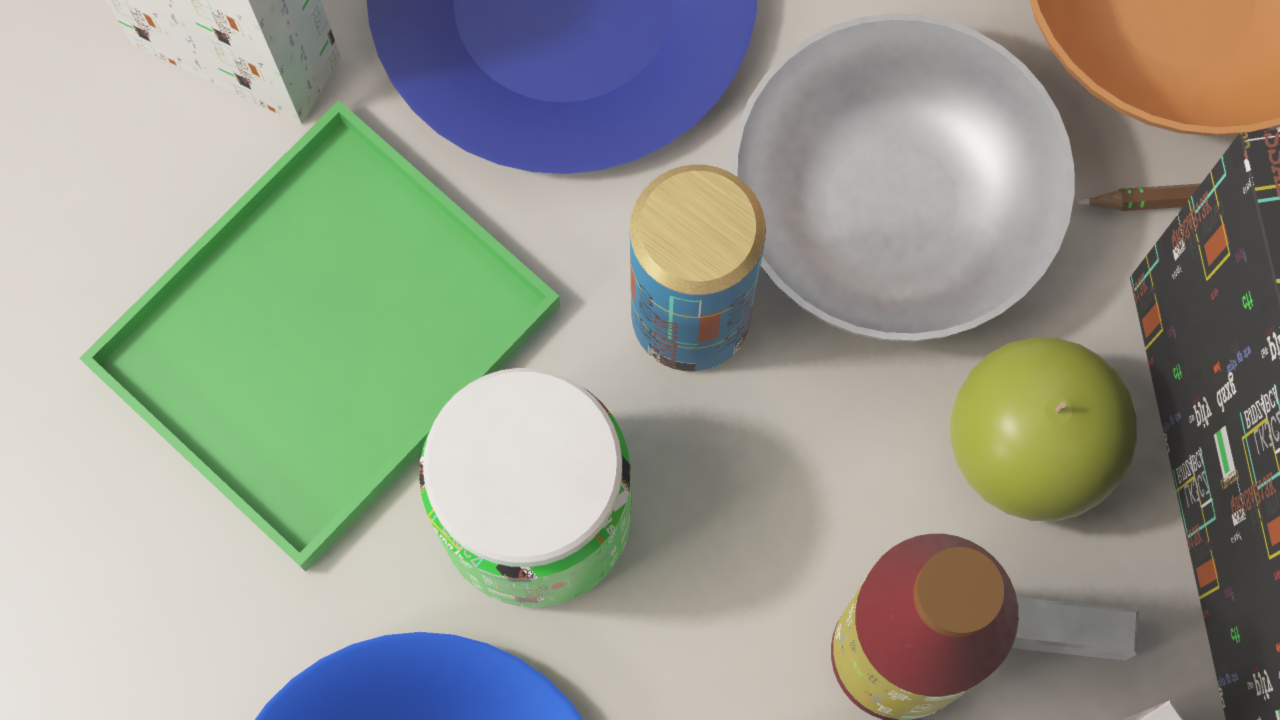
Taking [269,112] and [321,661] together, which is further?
[269,112]

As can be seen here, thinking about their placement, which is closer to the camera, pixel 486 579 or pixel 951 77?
pixel 486 579

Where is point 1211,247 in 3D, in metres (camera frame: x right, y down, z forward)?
(0.223, -0.044, 0.867)

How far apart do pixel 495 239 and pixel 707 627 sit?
194mm

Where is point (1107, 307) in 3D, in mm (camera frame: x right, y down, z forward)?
(209, -23, 993)

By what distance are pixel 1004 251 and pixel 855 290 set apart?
68 mm

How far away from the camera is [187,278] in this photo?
0.993m

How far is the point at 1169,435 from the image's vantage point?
96.9 centimetres

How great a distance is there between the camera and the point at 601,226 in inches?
39.45

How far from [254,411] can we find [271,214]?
0.298 ft

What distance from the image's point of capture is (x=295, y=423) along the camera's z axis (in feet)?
3.205

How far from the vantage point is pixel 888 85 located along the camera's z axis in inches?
39.57

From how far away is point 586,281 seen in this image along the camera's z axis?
0.996m

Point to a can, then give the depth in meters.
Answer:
(694, 266), 0.858 meters

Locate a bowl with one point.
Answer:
[905,176]

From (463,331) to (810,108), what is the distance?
185 mm

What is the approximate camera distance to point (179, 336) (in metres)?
0.987

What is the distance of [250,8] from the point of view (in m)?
0.884
